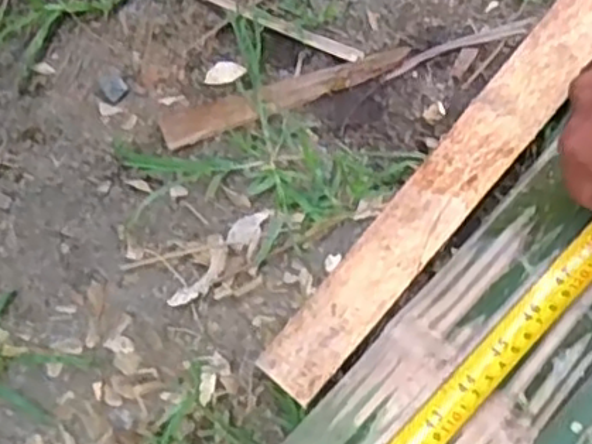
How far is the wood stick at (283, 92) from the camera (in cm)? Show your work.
Endpoints: (161, 135), (409, 51)
Physical size ≈ 18.7 cm
Size in pixels = √((409 - 161)² + (135 - 51)²) = 262 px
Focal length ≈ 810 px
Distance = focal length × physical size / size in pixels = 810 × 18.7 / 262 = 57.8 cm
